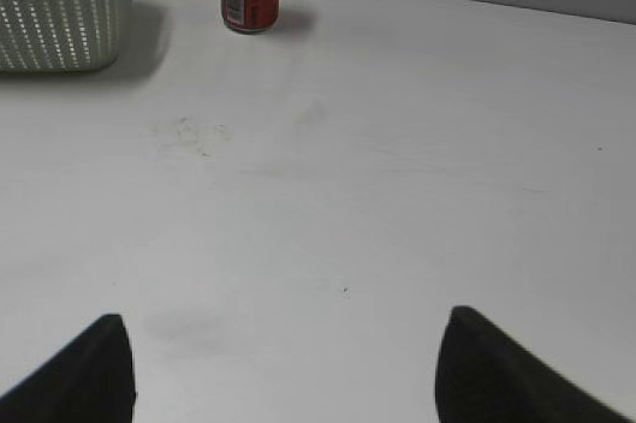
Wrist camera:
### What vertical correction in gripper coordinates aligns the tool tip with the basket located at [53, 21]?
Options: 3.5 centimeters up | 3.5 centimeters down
3.5 centimeters up

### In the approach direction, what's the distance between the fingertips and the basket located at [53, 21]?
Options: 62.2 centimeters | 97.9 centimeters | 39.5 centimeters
39.5 centimeters

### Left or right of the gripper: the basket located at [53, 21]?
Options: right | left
left

